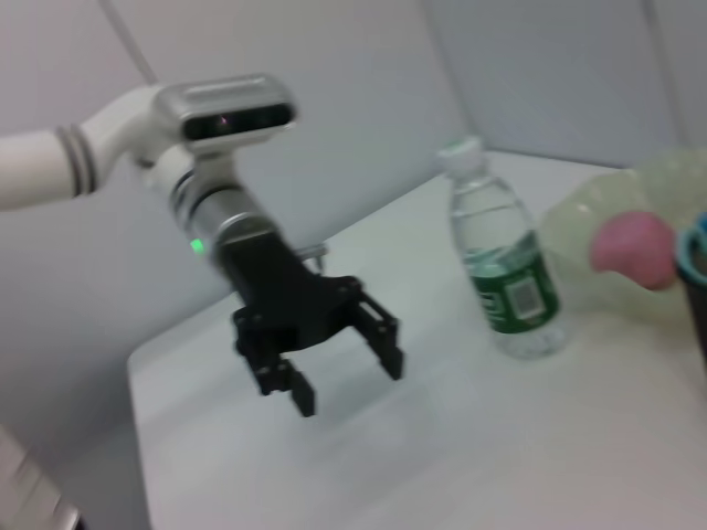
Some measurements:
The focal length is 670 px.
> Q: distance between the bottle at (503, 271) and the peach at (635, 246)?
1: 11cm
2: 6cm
1
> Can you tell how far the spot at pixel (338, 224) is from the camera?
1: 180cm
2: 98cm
2
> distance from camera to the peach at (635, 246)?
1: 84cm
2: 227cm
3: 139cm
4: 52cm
4
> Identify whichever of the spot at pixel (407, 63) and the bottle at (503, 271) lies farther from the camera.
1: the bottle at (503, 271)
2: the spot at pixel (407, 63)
2
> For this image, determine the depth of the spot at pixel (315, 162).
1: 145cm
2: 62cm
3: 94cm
3
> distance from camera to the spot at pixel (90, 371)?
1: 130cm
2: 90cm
2
